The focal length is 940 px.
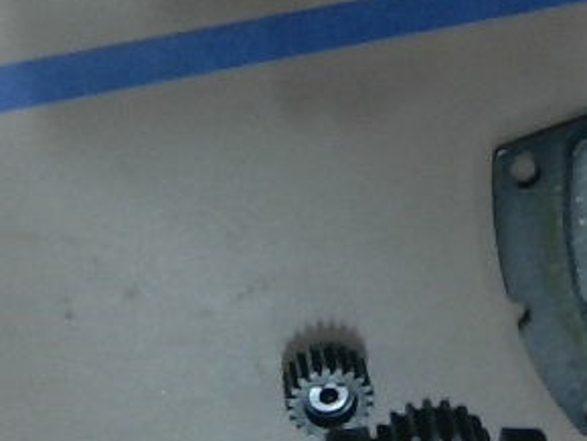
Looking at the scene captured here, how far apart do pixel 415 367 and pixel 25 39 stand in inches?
4.82

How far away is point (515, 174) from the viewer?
0.220m

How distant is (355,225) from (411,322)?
0.031 m

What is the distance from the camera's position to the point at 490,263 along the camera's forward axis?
230mm

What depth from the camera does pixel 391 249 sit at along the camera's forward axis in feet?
0.738

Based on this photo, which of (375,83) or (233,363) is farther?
(233,363)

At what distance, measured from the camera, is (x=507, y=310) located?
236 mm

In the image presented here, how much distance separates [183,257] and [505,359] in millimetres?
87

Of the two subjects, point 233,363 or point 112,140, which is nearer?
point 112,140

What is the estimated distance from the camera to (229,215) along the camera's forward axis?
21.7 cm

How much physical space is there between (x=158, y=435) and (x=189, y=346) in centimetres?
2.6

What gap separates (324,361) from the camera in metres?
0.227

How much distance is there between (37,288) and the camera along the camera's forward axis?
0.219 m

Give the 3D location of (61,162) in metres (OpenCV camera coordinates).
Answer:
(-0.050, -0.013, 0.207)

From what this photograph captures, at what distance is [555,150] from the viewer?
214mm

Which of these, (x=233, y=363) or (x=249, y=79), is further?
(x=233, y=363)

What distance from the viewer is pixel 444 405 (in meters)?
0.163

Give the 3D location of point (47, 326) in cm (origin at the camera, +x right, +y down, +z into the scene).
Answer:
(-5.6, 2.4, 22.4)

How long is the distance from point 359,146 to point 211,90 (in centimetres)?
3.6

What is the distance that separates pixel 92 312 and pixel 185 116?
0.053 m

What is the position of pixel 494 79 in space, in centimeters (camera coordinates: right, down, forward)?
(4.6, -3.2, 20.9)
